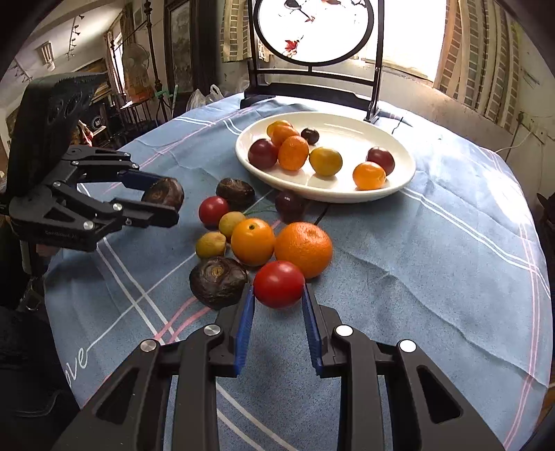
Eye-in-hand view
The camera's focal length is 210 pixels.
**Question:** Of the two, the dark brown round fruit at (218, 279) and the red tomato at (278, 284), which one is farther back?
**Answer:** dark brown round fruit

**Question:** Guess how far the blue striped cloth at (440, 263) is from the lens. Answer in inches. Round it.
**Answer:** 7

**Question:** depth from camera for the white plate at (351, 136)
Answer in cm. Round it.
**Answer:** 33

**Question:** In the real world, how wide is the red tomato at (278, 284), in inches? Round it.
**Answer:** 1

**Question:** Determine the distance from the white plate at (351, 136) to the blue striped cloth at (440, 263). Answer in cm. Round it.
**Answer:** 26

